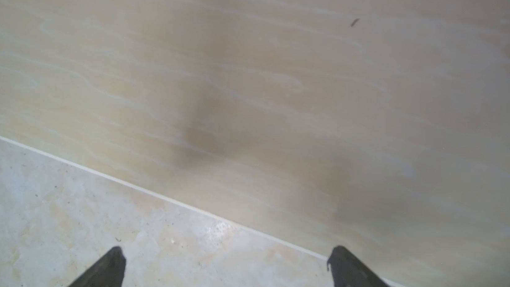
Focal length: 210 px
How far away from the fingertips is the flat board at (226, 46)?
That's about 9 cm.

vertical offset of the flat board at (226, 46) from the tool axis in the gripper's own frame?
You'd move 8 cm up.

